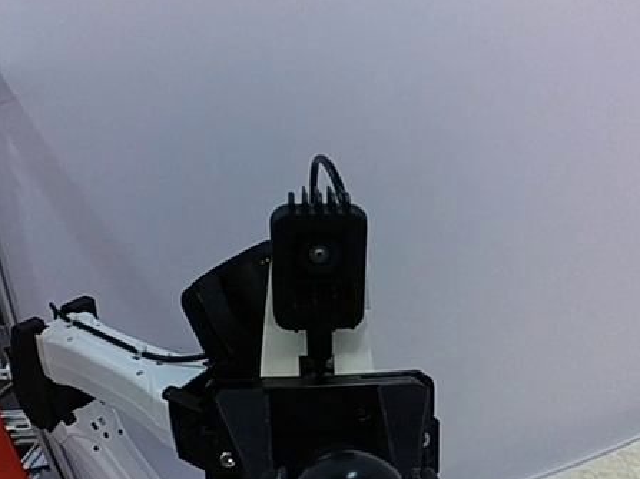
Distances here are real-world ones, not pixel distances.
Q: Determine the distance from the spot at pixel x=425, y=43 to the spot at pixel x=5, y=319.
A: Around 671 mm
Q: How far apart, point to point, are the spot at pixel x=418, y=358 and the spot at pixel x=302, y=70?
A: Around 400 mm
Q: How far does the spot at pixel x=425, y=43 lie from the point of view of this shot?
A: Around 571 mm
